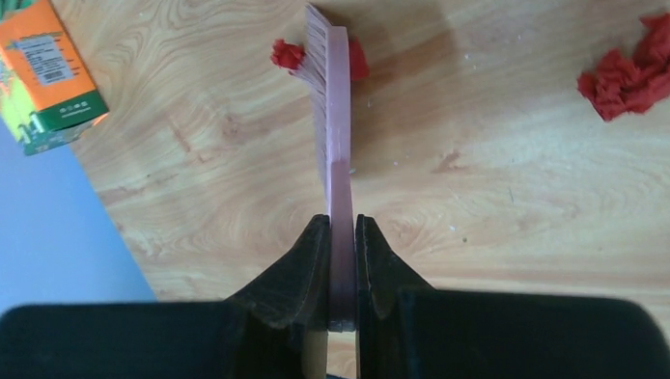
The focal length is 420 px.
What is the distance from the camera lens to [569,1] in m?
0.168

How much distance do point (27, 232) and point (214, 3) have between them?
530 millimetres

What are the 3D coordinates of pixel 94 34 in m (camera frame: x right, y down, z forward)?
(-0.252, -0.163, 0.429)

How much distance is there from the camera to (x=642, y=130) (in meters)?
0.173

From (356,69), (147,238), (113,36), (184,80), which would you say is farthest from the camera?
(147,238)

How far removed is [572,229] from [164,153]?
1.293 ft

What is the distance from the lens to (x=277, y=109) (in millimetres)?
309

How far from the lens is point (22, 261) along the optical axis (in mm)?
615

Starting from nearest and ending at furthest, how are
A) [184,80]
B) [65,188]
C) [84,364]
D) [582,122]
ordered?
1. [84,364]
2. [582,122]
3. [184,80]
4. [65,188]

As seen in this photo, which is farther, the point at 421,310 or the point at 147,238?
the point at 147,238

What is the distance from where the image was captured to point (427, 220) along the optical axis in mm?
268

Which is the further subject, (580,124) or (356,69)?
(356,69)

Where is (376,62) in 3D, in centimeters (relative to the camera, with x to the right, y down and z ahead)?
(2.5, -7.5, 23.8)

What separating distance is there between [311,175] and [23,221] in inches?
21.19

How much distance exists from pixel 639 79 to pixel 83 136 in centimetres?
62.7

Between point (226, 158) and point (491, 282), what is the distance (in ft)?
0.811

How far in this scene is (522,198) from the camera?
8.72 inches

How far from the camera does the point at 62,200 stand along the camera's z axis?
0.656 metres

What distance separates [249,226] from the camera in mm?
409

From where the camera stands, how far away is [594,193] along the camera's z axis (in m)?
0.197

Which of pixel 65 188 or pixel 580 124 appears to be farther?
pixel 65 188

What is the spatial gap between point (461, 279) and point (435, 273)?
0.019m

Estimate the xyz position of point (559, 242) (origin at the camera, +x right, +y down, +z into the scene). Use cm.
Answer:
(12.1, 2.8, 22.0)
